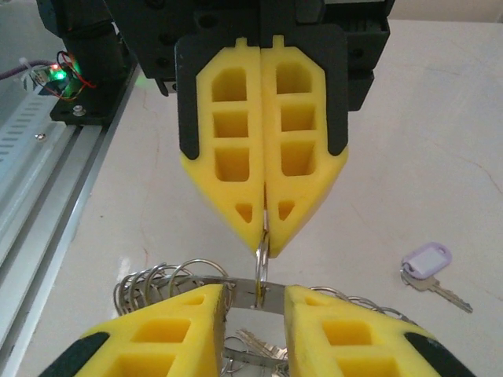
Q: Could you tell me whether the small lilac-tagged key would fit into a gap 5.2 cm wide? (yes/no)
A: Yes
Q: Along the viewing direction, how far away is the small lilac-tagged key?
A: 26.1 cm
